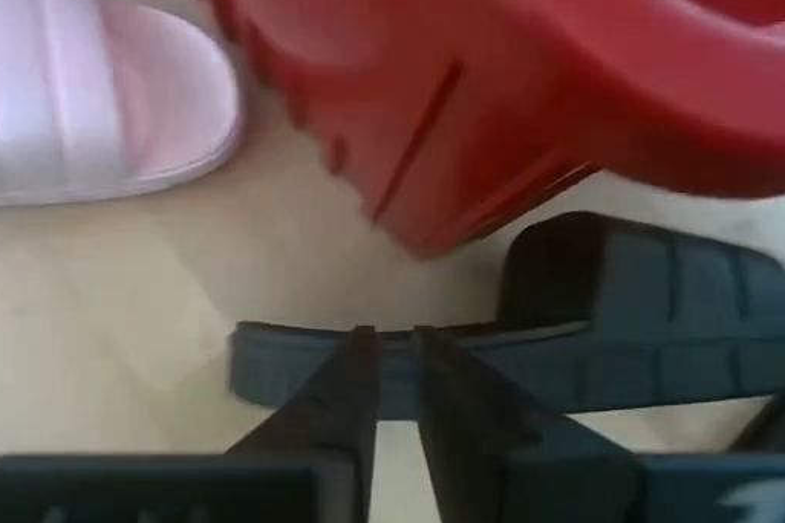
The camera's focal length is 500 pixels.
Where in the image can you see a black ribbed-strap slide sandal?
(664,320)
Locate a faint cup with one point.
Can't see any faint cup.
